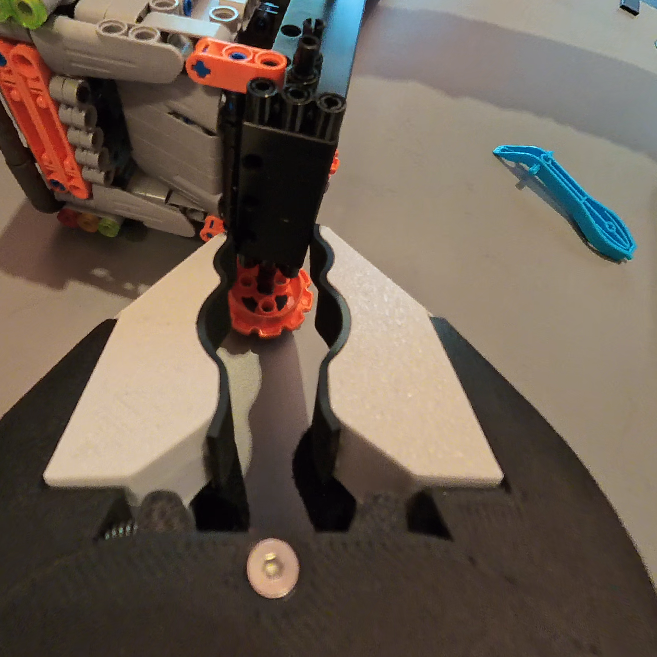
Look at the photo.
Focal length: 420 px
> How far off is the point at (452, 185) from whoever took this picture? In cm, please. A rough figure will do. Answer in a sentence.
From where the picture was taken, the point at (452, 185) is about 25 cm away.
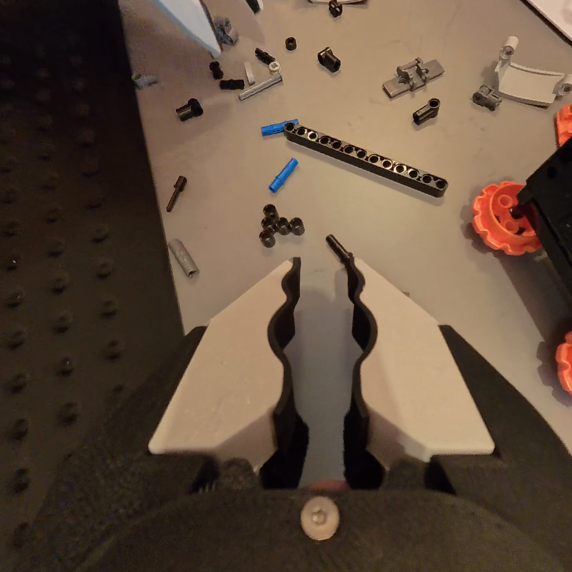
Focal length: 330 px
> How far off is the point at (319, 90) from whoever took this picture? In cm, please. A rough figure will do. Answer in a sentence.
From where the picture was taken, the point at (319, 90) is about 22 cm away.
